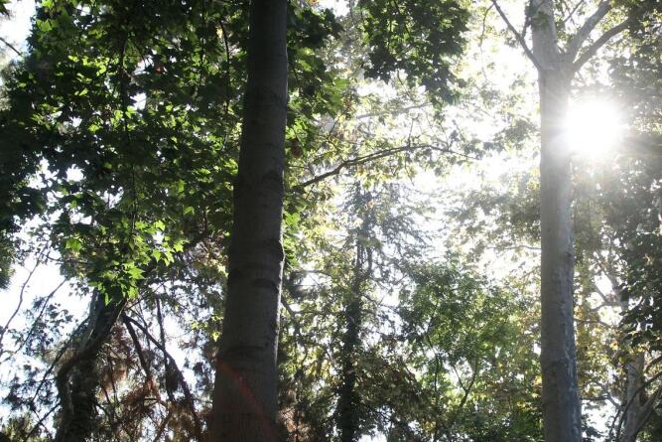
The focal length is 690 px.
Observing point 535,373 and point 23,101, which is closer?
point 23,101

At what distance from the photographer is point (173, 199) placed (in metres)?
7.93

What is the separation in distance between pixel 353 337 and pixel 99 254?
788cm

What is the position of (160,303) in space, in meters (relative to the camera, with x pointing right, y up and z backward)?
(-3.14, -1.56, -13.41)

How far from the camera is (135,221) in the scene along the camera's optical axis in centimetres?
798

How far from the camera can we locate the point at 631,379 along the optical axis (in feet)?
54.2

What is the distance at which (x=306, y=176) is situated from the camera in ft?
40.8

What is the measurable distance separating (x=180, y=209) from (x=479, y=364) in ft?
33.7

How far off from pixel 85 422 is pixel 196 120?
7.72m

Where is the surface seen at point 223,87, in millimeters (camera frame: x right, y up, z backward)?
(-1041, 1317, -7180)

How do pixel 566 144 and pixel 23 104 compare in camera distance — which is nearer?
pixel 23 104

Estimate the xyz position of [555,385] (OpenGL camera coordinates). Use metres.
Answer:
(2.46, -1.81, -7.28)

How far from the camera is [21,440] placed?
12.7m

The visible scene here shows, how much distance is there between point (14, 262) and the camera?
1422 cm

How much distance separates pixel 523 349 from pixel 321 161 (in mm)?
8122

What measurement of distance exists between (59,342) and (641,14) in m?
11.5

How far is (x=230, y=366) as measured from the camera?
11.3 ft

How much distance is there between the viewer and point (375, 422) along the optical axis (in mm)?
14665

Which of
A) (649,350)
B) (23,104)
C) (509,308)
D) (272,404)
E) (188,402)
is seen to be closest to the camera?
(272,404)

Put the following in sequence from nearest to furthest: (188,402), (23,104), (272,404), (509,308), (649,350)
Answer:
1. (272,404)
2. (23,104)
3. (649,350)
4. (188,402)
5. (509,308)

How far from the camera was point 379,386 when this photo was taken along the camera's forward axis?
14.5 meters

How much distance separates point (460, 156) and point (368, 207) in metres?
6.01

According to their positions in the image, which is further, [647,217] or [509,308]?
[509,308]
